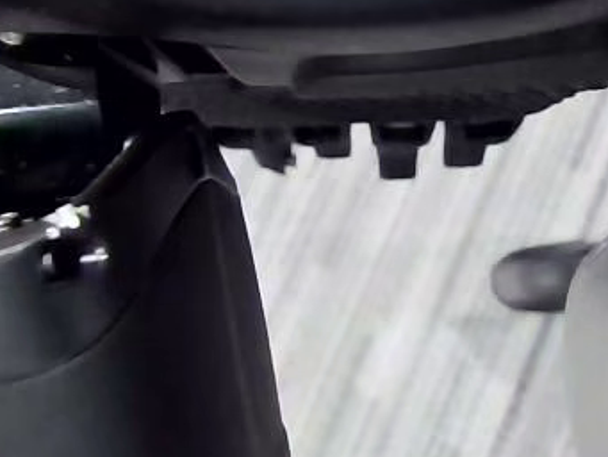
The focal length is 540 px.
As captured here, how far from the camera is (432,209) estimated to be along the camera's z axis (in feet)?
1.949

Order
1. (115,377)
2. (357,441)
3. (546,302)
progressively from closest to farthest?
(115,377), (546,302), (357,441)

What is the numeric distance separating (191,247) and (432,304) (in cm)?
55.6

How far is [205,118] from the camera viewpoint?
0.075 meters

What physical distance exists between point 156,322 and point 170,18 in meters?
0.032

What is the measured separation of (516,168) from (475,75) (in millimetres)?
548

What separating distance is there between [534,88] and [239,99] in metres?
0.039

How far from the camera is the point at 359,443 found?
61.7cm

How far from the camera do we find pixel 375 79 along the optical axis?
6.7 centimetres

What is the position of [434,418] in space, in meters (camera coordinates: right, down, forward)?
(0.139, 0.201, 0.591)

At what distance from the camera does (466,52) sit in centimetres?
6.3

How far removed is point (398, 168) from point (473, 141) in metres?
0.016

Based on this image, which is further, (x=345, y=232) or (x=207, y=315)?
(x=345, y=232)

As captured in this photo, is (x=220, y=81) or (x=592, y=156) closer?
(x=220, y=81)

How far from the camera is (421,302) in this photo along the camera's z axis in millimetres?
596

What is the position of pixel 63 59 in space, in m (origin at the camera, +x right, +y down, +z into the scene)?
(-0.027, -0.019, 0.059)

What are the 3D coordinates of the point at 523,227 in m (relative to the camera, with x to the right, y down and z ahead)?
(0.232, -0.001, 0.567)

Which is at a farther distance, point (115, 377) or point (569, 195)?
point (569, 195)

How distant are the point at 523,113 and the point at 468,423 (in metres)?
0.564

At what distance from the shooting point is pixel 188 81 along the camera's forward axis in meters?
0.068

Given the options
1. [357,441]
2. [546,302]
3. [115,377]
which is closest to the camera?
[115,377]

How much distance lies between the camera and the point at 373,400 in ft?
2.008

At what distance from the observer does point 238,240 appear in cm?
7.6
